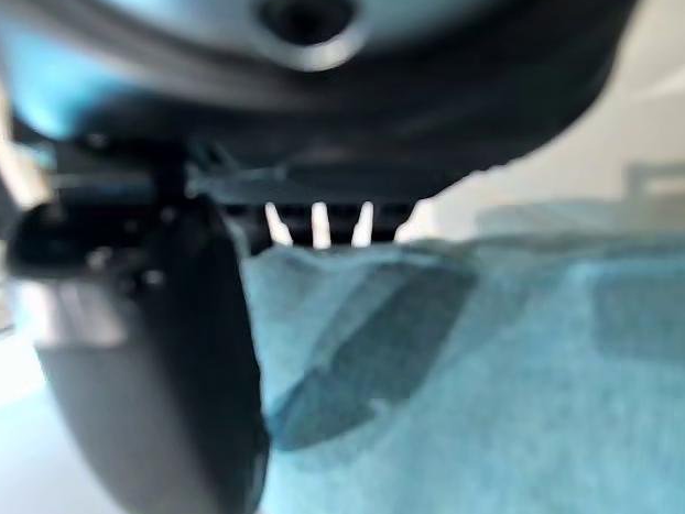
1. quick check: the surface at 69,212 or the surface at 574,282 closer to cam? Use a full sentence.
The nearer to the camera, of the surface at 69,212 and the surface at 574,282, is the surface at 69,212.
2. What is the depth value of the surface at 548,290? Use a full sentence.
In camera coordinates, the surface at 548,290 has a depth of 3.3 inches.
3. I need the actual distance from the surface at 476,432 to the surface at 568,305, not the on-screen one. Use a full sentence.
In the real scene, the surface at 476,432 and the surface at 568,305 are separated by 1.5 inches, point to point.
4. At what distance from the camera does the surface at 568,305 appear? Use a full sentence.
Looking through the camera, the surface at 568,305 is about 3.2 inches away.
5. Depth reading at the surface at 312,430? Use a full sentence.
In camera coordinates, the surface at 312,430 has a depth of 3.0 inches.
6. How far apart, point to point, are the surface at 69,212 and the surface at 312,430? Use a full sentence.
The segment joining the surface at 69,212 and the surface at 312,430 has a length of 2.5 inches.
